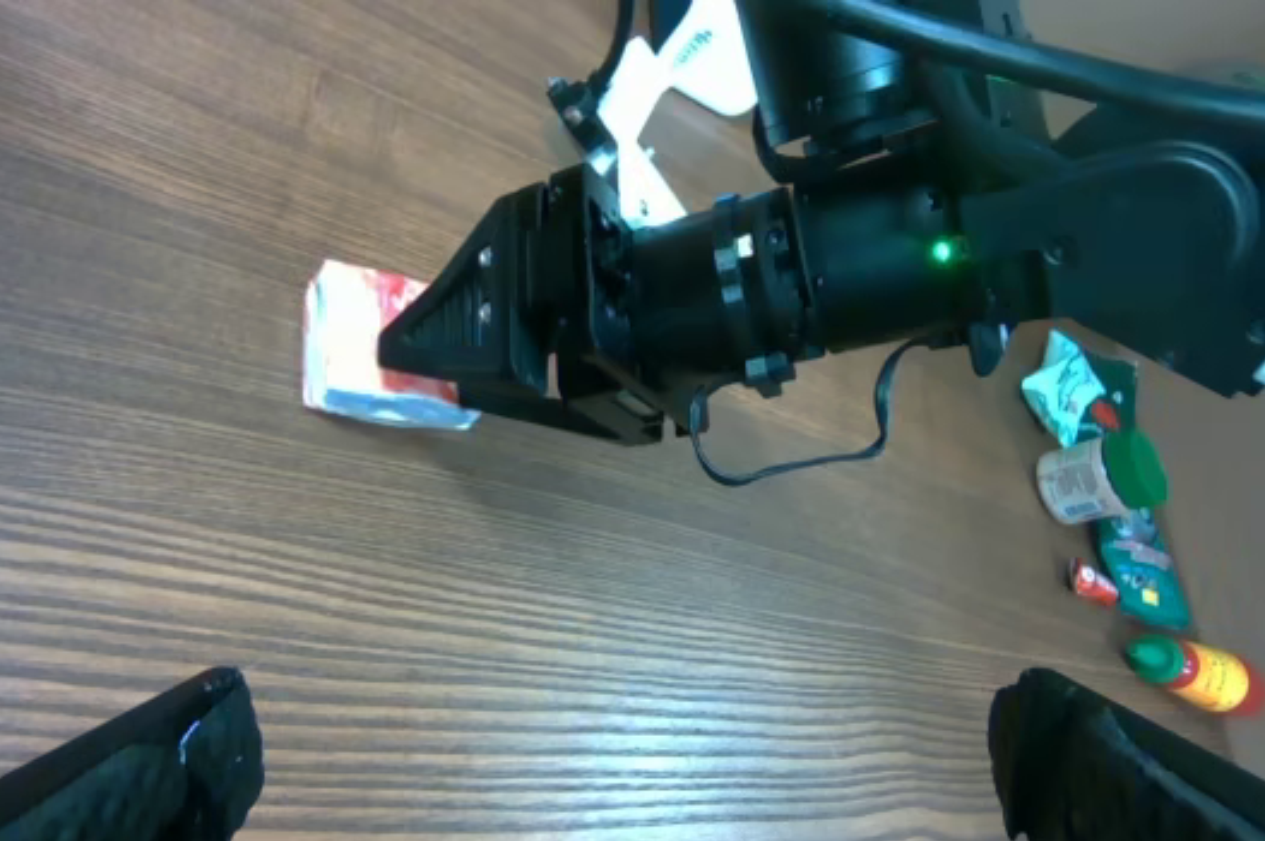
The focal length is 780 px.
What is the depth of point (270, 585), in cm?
27.5
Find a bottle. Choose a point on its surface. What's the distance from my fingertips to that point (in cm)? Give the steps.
Where the fingertips would meet: at (629, 710), depth ≈ 9.5 cm
Bottle: at (1102, 479), depth ≈ 65.3 cm
Ahead = object depth − fingertip depth = 65.3 − 9.5 = 55.8 cm
Right of the fingertips ≈ 39.3 cm
Down from the fingertips ≈ 0.4 cm
Straight-line distance = √(ahead² + right² + down²) = √(55.8² + 39.3² + 0.4²) = 68.3 cm
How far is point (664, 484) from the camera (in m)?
0.410
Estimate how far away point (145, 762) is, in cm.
7.4
